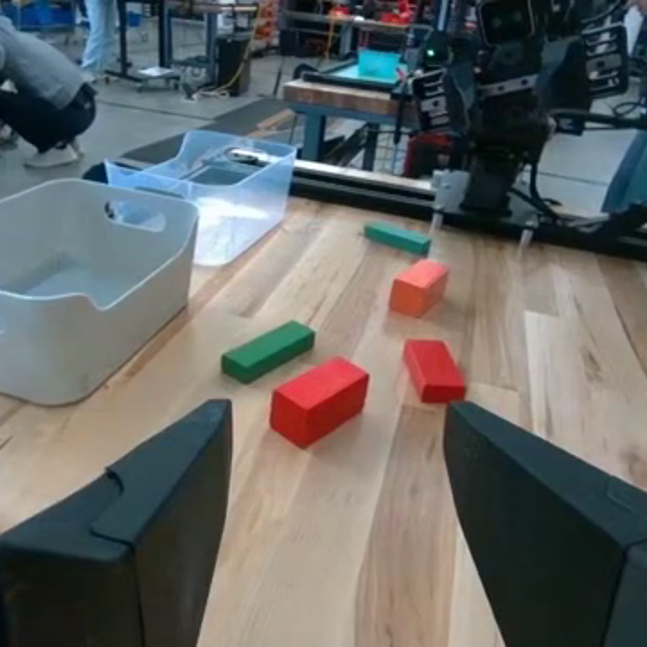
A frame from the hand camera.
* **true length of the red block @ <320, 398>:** 6.8 cm.
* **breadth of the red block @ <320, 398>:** 3.9 cm.
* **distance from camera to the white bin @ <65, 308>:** 32.4 cm.
